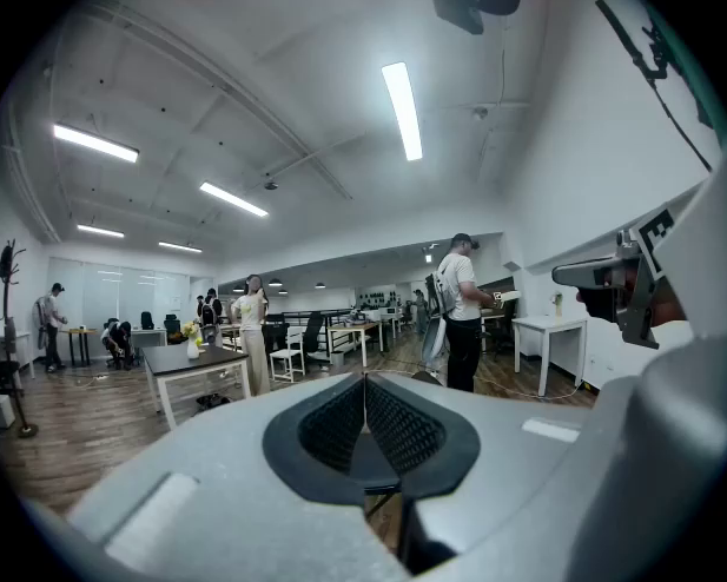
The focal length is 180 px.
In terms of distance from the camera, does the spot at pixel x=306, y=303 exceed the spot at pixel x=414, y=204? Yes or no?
Yes.

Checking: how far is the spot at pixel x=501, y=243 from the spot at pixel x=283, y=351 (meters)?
4.39 meters.

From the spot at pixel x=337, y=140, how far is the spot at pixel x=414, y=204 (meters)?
1.82 meters.

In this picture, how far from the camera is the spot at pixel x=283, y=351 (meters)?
2.87 meters.

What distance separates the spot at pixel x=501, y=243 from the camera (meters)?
2.73 meters.

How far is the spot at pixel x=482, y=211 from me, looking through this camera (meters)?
2.71 meters.

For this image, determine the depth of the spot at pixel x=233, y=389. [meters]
2.16 meters.

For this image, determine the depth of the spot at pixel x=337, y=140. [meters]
2.14 meters.

